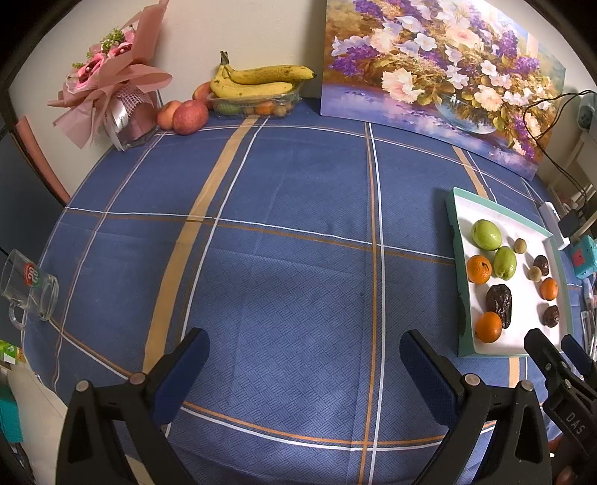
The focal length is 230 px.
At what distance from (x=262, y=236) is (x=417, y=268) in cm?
18.3

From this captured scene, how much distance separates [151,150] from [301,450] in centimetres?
54.4

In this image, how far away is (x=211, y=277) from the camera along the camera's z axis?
234 mm

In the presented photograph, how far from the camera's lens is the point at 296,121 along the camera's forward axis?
1.228 feet

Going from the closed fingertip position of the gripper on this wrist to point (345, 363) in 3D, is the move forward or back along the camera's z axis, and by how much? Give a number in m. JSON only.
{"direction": "forward", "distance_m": 0.066}

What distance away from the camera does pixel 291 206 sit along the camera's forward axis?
277mm

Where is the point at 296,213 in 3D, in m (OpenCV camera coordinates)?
(-0.006, -0.059, 0.272)

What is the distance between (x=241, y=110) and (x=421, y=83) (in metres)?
0.36

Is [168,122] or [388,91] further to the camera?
[168,122]

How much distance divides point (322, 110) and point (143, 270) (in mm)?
416

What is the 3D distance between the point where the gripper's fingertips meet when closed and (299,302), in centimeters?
9.3

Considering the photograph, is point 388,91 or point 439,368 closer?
point 439,368

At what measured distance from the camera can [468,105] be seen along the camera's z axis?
0.952 ft

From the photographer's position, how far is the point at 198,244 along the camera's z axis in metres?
0.25

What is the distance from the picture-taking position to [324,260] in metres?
0.24

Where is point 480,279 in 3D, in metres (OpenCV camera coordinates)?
(0.212, 0.021, 0.212)

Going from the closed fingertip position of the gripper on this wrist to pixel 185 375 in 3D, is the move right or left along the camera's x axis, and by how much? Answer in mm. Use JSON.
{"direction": "left", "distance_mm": 47}

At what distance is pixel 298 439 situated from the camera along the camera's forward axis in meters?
0.16

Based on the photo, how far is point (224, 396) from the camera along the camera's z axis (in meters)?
0.18

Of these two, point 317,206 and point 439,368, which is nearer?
point 439,368

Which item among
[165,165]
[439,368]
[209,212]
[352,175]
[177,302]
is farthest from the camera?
[165,165]

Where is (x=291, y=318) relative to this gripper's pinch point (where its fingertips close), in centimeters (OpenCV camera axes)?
(-1.0, 1.9, 8.5)

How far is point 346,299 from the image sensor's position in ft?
0.74

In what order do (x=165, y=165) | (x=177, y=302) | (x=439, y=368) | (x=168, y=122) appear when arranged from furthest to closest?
(x=168, y=122) > (x=165, y=165) > (x=177, y=302) > (x=439, y=368)

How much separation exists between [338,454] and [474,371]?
0.566 ft

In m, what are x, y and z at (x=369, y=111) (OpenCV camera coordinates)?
(0.132, -0.296, 0.366)

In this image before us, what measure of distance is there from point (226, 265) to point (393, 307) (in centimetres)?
18.4
